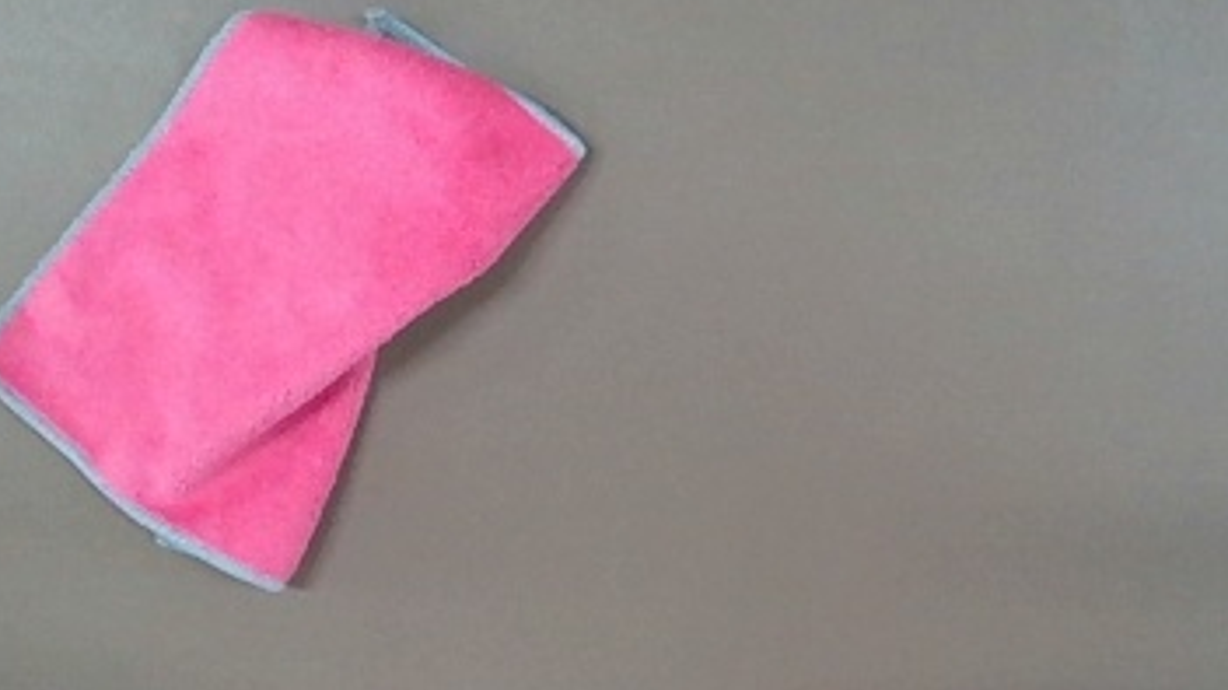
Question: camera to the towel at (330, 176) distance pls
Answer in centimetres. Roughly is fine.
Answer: The distance between the lens and the towel at (330, 176) is 53 centimetres.

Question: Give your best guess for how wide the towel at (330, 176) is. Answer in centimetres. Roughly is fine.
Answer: The towel at (330, 176) measures 13 centimetres across.

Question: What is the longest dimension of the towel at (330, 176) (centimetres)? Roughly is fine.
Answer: Measured along its longest side, the towel at (330, 176) is about 23 centimetres.

